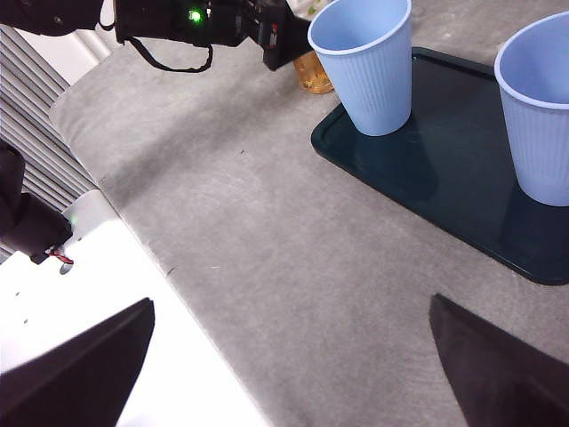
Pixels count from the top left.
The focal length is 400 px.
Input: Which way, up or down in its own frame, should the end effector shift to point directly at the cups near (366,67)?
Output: Move the gripper up.
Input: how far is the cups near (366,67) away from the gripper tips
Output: roughly 9.6 inches
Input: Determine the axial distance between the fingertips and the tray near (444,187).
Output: Approximately 8.3 inches.
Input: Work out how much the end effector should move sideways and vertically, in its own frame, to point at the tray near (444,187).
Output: Move the gripper 4.9 inches to the right and 1.1 inches down.
